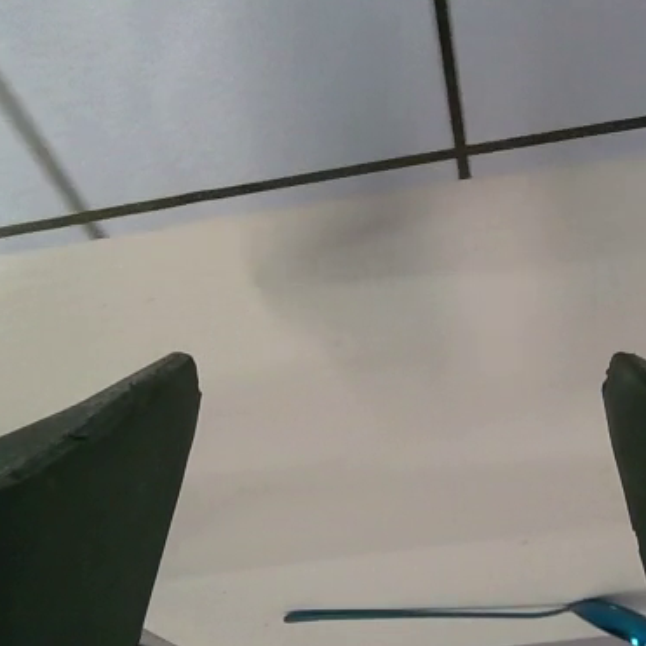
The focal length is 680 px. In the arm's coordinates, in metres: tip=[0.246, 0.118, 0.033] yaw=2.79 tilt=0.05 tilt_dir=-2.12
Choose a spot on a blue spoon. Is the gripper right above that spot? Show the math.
Blue spoon: pixel (620, 622)
Spot straight below the gripper: (398, 271)
Offset right in the image ≈ 0.118 m
Offset up in the image ≈ -0.260 m
Image right, in the arm's axes = (cos(yaw), sin(yaw)) = (cos(2.79), sin(2.79)) = (-0.939, 0.344)
Image up, in the arm's axes = (-sin(yaw), cos(yaw)) = (-0.344, -0.939)
Move = offset right × image right + offset up × image up = 0.118 × (-0.939, 0.344) + (-0.260) × (-0.344, -0.939) = (-0.021, 0.285) m
Goal = tip + move = (0.246, 0.118) + (-0.021, 0.285) = (0.225, 0.403) m
Distance to move = √((-0.021)² + 0.285²) = 0.286 m
Lined up (within 0.02 m)? 0.286 ≥ 0.02, so no
